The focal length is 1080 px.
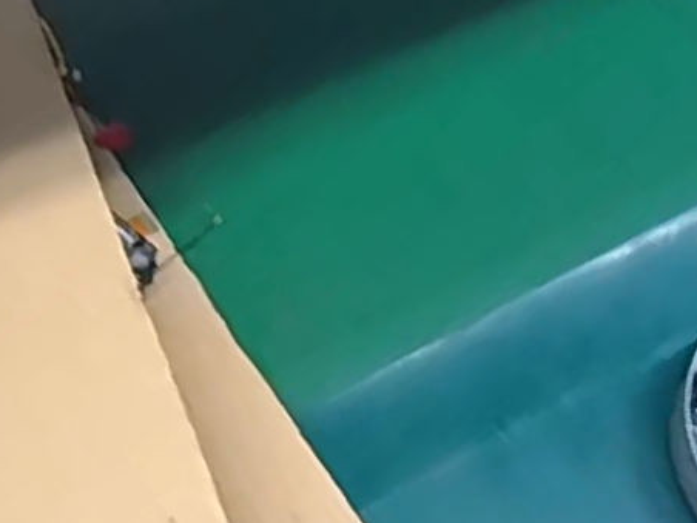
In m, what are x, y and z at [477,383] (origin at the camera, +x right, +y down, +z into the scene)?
(0.045, 0.043, 0.379)

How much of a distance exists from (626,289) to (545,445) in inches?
2.89

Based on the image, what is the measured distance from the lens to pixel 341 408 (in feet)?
1.24

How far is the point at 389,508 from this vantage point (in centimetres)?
35.6

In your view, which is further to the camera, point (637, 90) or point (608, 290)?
point (637, 90)

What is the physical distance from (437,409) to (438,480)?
2.6 cm

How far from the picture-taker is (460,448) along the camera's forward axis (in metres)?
0.37

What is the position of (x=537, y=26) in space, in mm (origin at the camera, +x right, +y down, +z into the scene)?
(85, -105, 494)

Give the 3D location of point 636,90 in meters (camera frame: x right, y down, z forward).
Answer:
(0.127, -0.075, 0.483)

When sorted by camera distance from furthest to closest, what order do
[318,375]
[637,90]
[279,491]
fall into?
[637,90]
[318,375]
[279,491]

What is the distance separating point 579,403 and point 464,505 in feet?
0.18

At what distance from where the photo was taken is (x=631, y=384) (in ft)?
1.25

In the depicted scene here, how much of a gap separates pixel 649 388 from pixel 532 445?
4.9 centimetres

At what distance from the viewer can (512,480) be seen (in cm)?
36.0

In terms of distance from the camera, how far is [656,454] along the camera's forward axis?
36.7cm

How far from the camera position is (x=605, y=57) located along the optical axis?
48.7 centimetres

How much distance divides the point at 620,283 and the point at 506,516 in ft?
0.34

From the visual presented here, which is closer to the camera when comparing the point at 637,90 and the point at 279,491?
the point at 279,491

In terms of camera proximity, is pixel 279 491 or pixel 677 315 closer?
pixel 279 491

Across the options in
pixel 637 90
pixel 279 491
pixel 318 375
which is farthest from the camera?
pixel 637 90

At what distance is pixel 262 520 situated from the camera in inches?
13.68

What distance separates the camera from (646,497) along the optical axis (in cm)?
35.7

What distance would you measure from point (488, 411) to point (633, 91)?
18.5 cm
